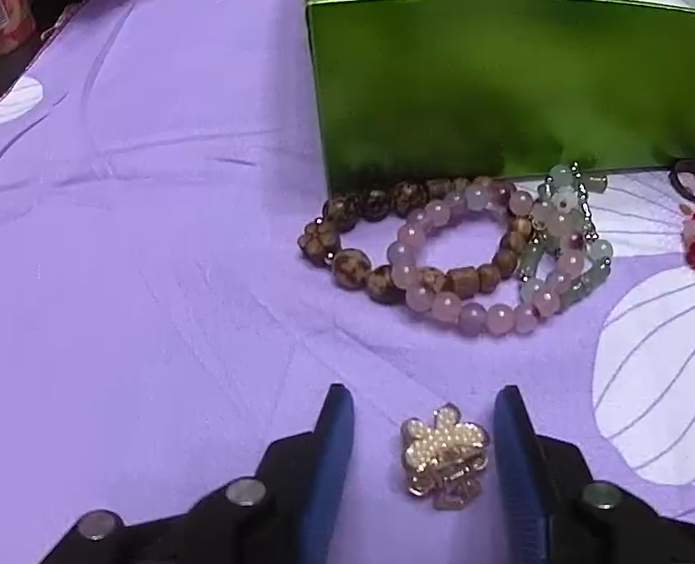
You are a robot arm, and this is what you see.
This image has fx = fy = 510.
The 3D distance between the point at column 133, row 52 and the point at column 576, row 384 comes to 27.3 centimeters.
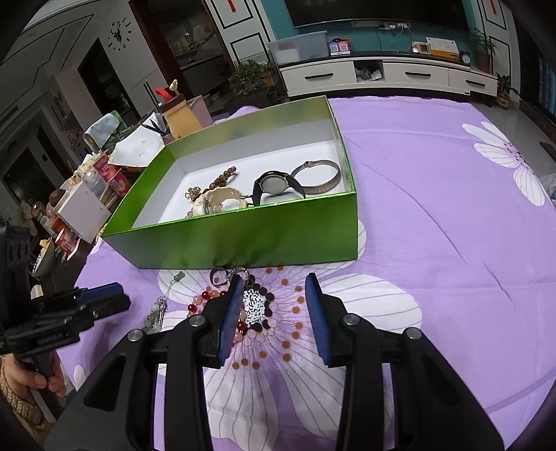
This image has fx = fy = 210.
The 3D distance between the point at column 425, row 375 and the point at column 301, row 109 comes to 29.8 centimeters.
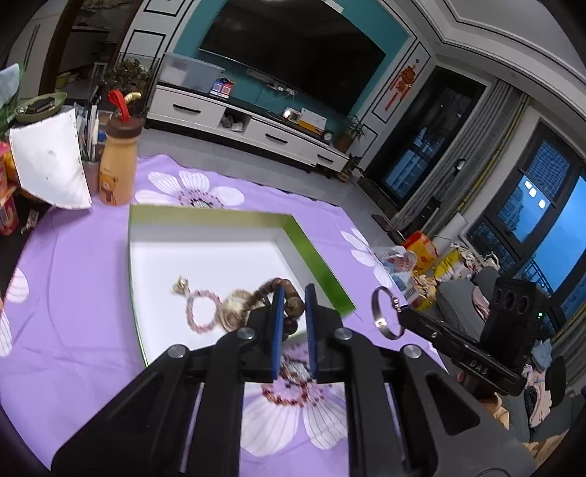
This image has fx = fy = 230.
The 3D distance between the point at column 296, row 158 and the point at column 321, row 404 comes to 209.9 centimeters.
